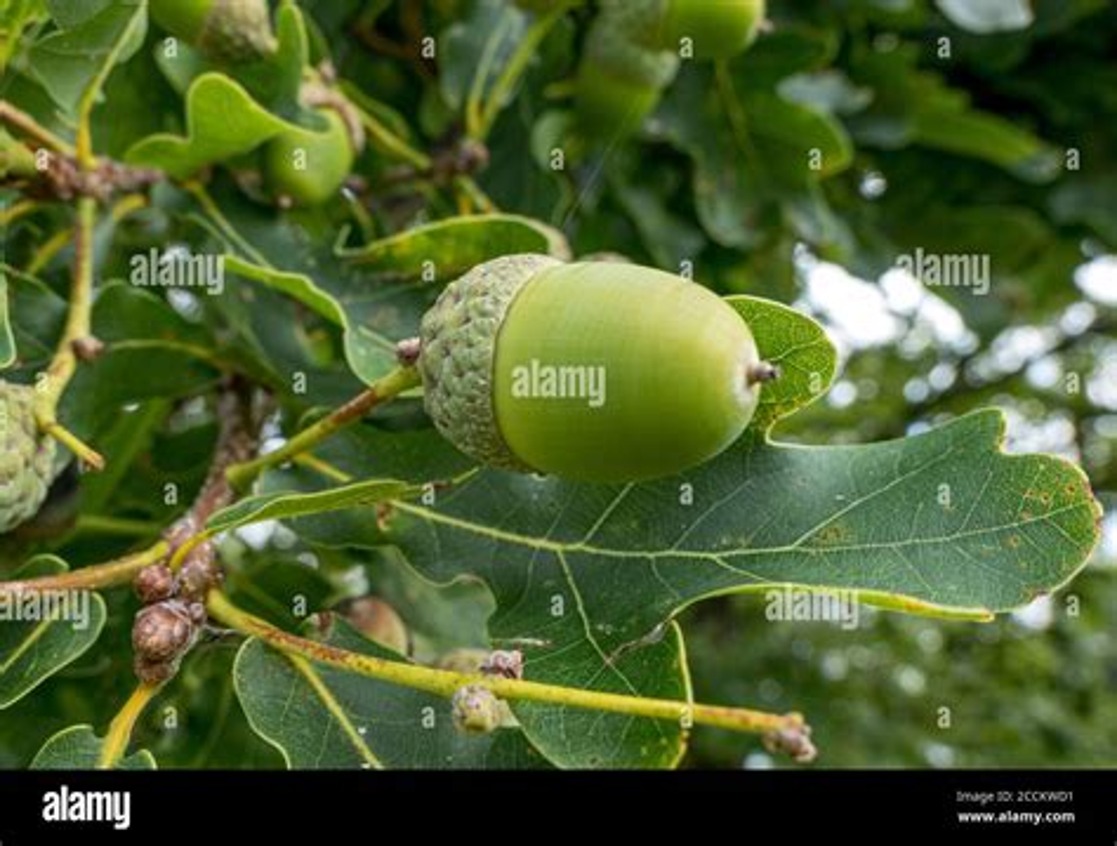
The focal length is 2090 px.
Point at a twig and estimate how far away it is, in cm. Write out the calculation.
Pixel: (505, 686)
Opposite edges: (213, 616), (807, 734)
Size in pixels = sqrt((807 - 213)^2 + (734 - 616)^2) = 606 px
Actual size ≈ 5.0 cm
Distance from the camera = focal length * actual size / size in pixels = 2090 * 5.0 / 606 = 17.2 cm
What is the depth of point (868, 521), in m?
0.182
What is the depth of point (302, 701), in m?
0.190
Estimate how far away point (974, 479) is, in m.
0.181
